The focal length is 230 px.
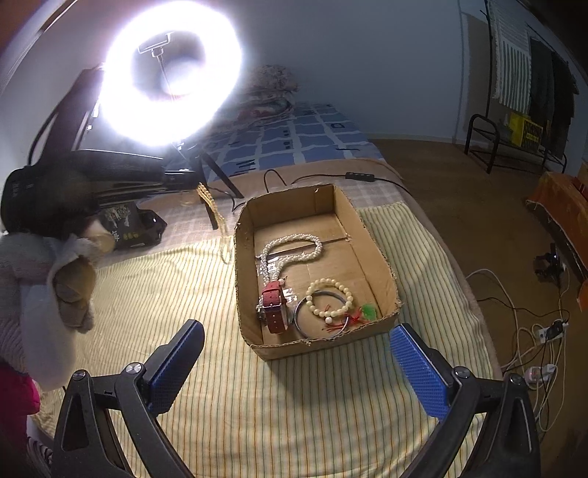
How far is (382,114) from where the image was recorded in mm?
1411

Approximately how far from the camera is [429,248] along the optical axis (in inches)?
12.74

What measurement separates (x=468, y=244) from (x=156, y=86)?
1122 mm

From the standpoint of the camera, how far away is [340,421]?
192mm

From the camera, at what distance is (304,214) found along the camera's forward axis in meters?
0.414

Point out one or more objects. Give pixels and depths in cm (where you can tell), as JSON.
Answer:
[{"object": "pearl necklace", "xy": [294, 246]}, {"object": "cream bead bracelet", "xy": [329, 296]}, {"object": "metal bangle", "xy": [303, 320]}, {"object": "cardboard box", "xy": [379, 259], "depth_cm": 26.6}, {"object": "red watch strap", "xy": [274, 307], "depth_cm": 23.8}, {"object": "ring light", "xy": [171, 66]}]

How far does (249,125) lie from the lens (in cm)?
101.3

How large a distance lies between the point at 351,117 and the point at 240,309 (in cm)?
170.1

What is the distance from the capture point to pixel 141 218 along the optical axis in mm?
400

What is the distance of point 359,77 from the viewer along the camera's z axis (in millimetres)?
1193

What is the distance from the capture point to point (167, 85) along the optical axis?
268 mm

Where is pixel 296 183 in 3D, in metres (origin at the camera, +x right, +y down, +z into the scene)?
(0.002, -0.171, 0.519)

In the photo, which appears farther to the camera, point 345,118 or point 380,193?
point 345,118

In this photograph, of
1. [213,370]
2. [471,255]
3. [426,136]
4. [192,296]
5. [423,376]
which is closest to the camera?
[423,376]

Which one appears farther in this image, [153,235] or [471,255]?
[471,255]

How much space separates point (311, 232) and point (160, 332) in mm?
302

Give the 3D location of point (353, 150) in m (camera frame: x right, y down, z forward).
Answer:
(0.188, -0.340, 0.661)

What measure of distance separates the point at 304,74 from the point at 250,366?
166.7 centimetres
